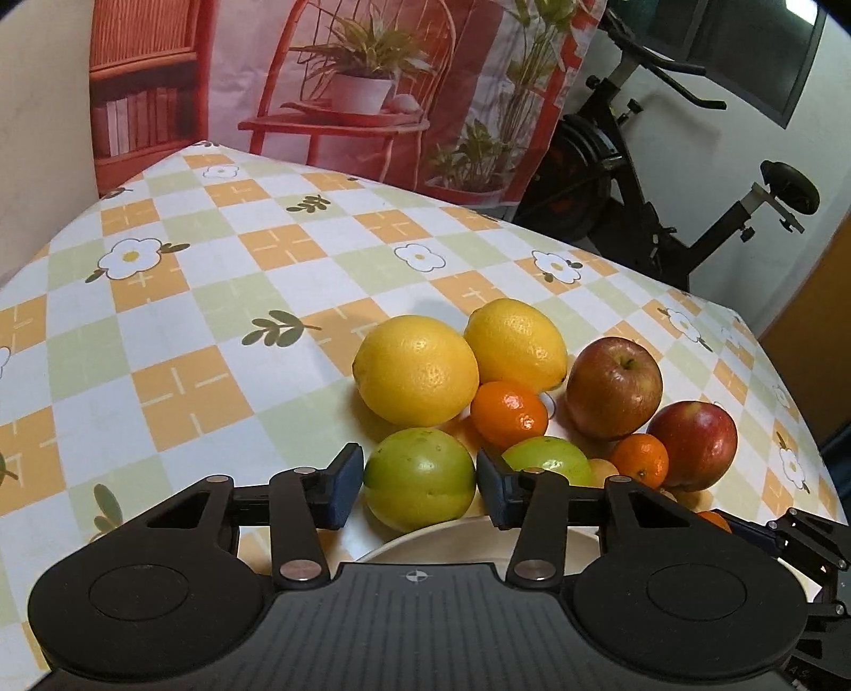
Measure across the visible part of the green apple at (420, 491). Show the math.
Actual size ≈ 4.0 cm
Edges: (404, 429), (430, 525)
Size in pixels = √((430 − 404)² + (525 − 429)²) = 99 px
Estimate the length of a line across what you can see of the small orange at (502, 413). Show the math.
Actual size ≈ 4.0 cm
Edges: (472, 425), (540, 399)
Size in pixels = √((540 − 472)² + (425 − 399)²) = 73 px
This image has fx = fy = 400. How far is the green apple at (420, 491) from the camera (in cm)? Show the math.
Distance = focal length × actual size ÷ size in pixels = 400 × 4.0 ÷ 99 = 16.2 cm
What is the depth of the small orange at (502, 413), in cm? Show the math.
Distance = focal length × actual size ÷ size in pixels = 400 × 4.0 ÷ 73 = 21.9 cm
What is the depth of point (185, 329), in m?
0.211
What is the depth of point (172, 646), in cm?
3.7
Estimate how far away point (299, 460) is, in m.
0.180
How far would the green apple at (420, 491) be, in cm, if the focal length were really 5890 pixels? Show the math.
Distance = focal length × actual size ÷ size in pixels = 5890 × 4.0 ÷ 99 = 238.0 cm
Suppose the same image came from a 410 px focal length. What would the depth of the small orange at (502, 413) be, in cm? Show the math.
Distance = focal length × actual size ÷ size in pixels = 410 × 4.0 ÷ 73 = 22.5 cm
